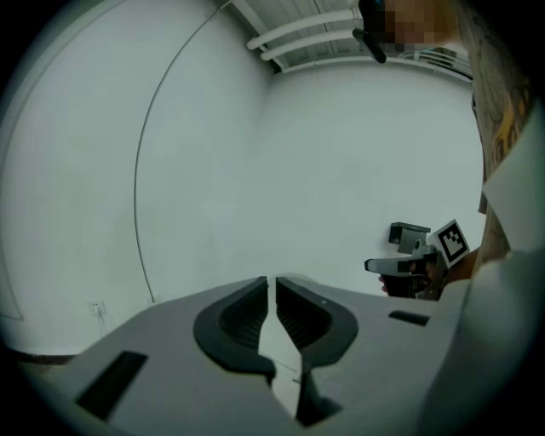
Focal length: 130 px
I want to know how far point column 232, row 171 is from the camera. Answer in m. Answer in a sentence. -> The range from the camera to point column 232, row 171 is 0.966 metres.
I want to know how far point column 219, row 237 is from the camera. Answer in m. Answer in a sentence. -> The range from the camera to point column 219, row 237 is 0.944 metres.
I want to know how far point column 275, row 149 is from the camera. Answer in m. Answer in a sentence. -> The range from the camera to point column 275, row 149 is 0.975 metres.
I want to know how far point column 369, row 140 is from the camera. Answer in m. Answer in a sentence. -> The range from the camera to point column 369, row 140 is 0.633 metres.
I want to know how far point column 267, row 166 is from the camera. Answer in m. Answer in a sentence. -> The range from the camera to point column 267, row 166 is 0.984 metres.
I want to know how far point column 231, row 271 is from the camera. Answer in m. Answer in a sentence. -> The range from the camera to point column 231, row 271 is 1.003 metres.
